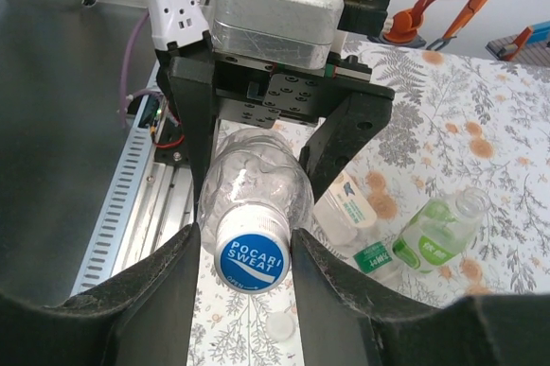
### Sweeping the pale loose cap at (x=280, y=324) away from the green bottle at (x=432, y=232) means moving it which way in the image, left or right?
left

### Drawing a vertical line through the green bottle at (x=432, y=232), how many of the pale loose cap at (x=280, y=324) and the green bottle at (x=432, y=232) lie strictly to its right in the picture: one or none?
none

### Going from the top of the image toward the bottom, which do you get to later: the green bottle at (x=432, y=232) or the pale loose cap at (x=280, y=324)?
the pale loose cap

